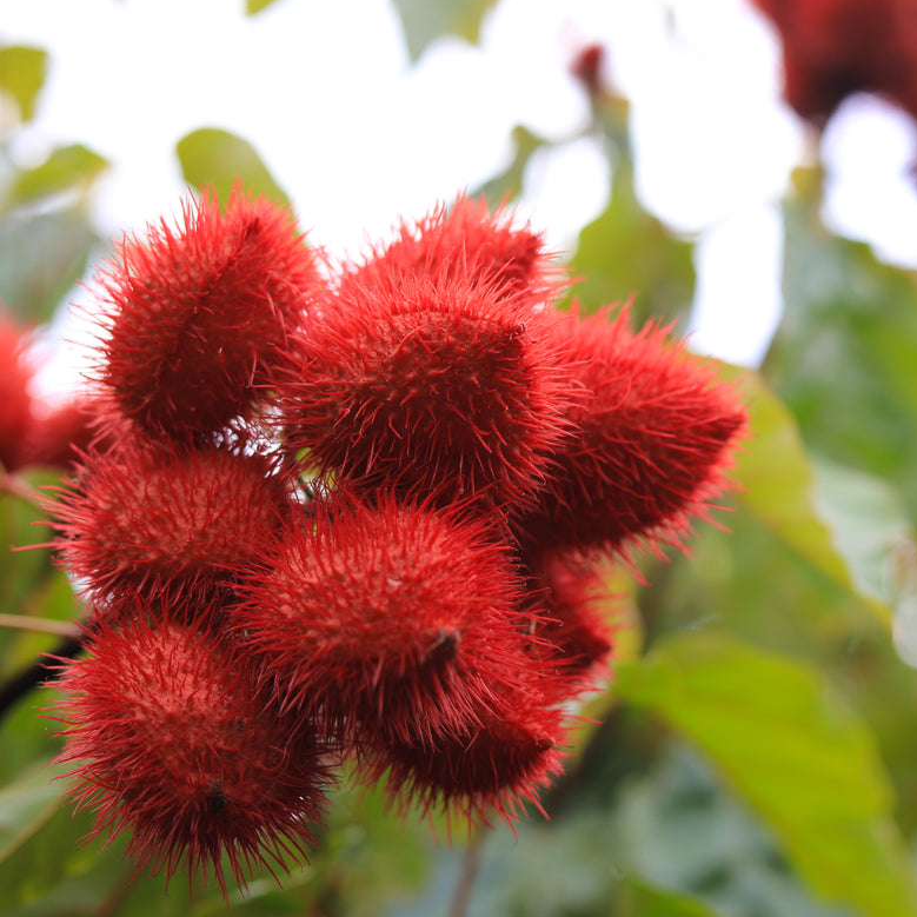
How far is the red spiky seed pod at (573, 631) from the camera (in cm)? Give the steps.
Endpoints: (563, 559), (578, 690)
Physical size ≈ 2.2 cm
Size in pixels = √((578 - 563)² + (690 - 559)²) = 132 px
Focal length ≈ 1390 px
Distance = focal length × physical size / size in pixels = 1390 × 2.2 / 132 = 23.2 cm
